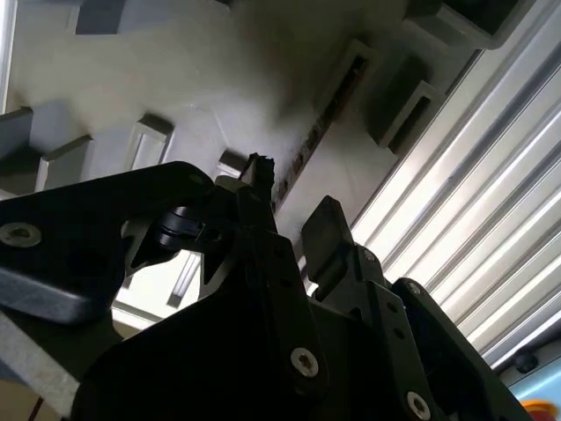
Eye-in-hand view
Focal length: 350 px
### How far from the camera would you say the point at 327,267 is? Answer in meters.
about 0.13 meters

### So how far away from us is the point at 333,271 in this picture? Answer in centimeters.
about 12 centimeters

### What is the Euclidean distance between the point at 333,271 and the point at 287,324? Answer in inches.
about 2 inches

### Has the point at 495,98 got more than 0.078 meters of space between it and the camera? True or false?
true

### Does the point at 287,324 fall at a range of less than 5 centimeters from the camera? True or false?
false

